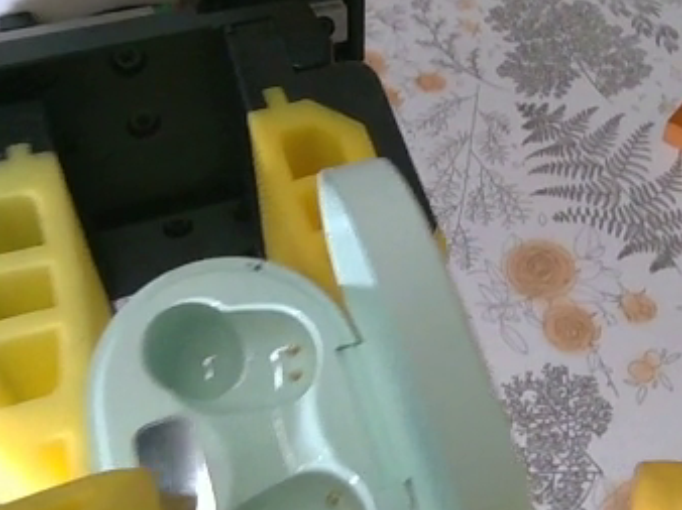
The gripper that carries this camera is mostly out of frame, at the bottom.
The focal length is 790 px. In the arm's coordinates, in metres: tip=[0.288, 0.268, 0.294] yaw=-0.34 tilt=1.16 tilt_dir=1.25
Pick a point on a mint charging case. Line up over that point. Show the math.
Mint charging case: at (329, 418)
Going straight down, the gripper lands at: (397, 504)
Error right in the picture ≈ -0.010 m
Error up in the picture ≈ 0.016 m
Picture right, in the arm's axes = (cos(yaw), sin(yaw)) = (cos(-0.34), sin(-0.34)) = (0.943, -0.333)
Picture up, in the arm's axes = (-sin(yaw), cos(yaw)) = (0.333, 0.943)
Move = error right * picture right + error up * picture up = -0.010 * (0.943, -0.333) + 0.016 * (0.333, 0.943) = (-0.004, 0.018) m
Target = tip + move = (0.288, 0.268) + (-0.004, 0.018) = (0.284, 0.286) m
Length of the move = sqrt((-0.004)^2 + 0.018^2) = 0.018 m
Already lined up (within 0.02 m)? 0.018 < 0.02, so yes
